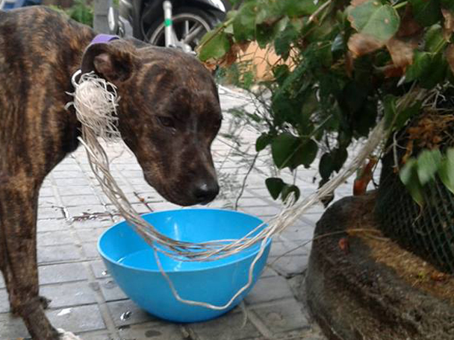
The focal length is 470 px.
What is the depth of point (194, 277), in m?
0.678
